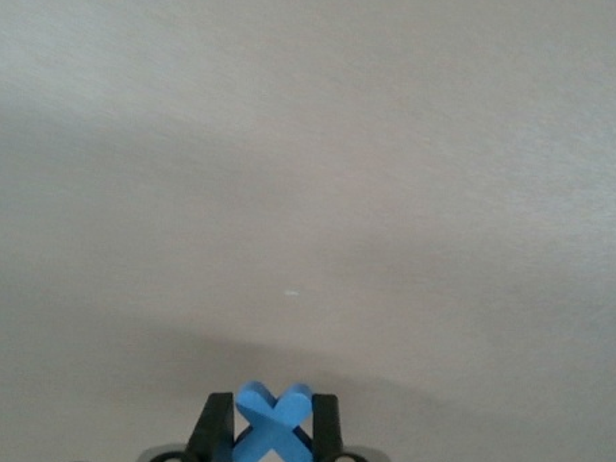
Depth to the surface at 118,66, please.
18.7 centimeters
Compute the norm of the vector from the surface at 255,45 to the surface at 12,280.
12.7 centimeters
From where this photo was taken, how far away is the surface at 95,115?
18.9 centimeters
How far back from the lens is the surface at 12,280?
19.8 centimeters
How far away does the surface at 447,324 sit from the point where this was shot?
18.8 centimeters
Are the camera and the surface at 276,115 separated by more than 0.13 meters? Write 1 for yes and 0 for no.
1
